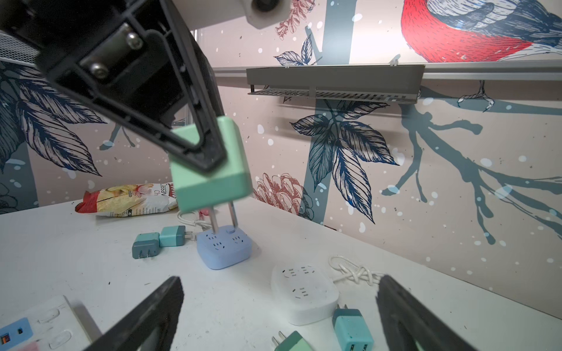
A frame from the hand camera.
Turned upside down, would this picture show the teal-green cube plug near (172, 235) on the gripper's right?
yes
If sunlight bounced off a mirror at the white socket block near (305, 291) and landed on the teal-green cube plug, which way in the frame would the reflected light travel, left or right?
left
